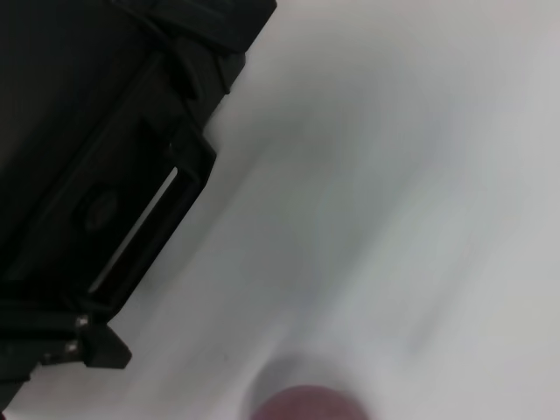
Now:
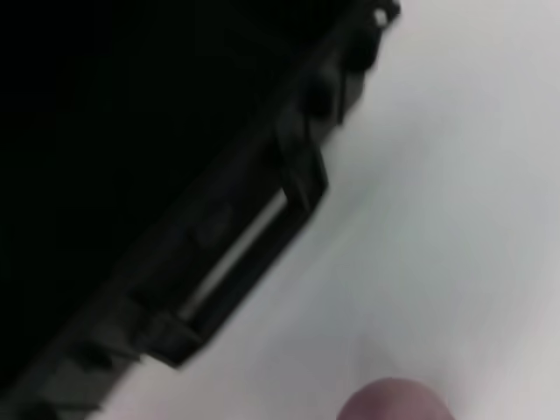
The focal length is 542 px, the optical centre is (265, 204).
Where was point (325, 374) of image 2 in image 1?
[231, 324]
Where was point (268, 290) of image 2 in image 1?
[173, 256]
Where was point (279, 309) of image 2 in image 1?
[185, 272]
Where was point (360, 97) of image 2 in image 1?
[244, 67]
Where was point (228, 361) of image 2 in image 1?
[144, 325]
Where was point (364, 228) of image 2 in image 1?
[256, 189]
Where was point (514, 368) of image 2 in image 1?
[393, 298]
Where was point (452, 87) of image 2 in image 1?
[327, 46]
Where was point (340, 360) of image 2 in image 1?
[244, 310]
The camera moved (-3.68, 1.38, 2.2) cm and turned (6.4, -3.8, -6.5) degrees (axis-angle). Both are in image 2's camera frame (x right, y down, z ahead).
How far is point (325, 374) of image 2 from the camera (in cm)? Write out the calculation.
In image 1: (231, 324)
Lens distortion: small
Corrected for the turn = (231, 324) rotated by (-6.4, 3.8, 6.5) degrees = (249, 386)
Disparity in x = 249 - 325 = -76 px
Pixels from centre = 249 - 265 = -16 px
Depth = (focal length * move right - pixels from centre * move ahead) / disparity = (542 * (-3.68) - (-16) * 2.2) / (-76) = (-1994.56 - (-35.2)) / (-76) = -1959.36 / (-76) = 25.8 cm
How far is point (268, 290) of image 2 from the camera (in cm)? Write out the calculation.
In image 1: (173, 256)
Lens distortion: small
Corrected for the turn = (173, 256) rotated by (-6.4, 3.8, 6.5) degrees = (200, 308)
Disparity in x = 200 - 268 = -68 px
Pixels from centre = 200 - 265 = -65 px
Depth = (focal length * move right - pixels from centre * move ahead) / disparity = (542 * (-3.68) - (-65) * 2.2) / (-68) = (-1994.56 - (-143)) / (-68) = -1851.56 / (-68) = 27.2 cm
